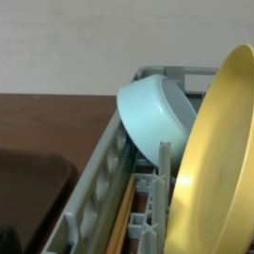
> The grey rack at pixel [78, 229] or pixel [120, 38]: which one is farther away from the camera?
Pixel [120, 38]
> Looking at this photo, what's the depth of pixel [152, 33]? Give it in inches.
21.9 in
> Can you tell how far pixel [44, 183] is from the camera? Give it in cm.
39.0 cm
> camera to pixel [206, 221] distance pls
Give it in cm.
25.1 cm
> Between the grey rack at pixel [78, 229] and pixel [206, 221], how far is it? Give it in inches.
4.3 in
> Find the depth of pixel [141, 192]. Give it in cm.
35.5 cm
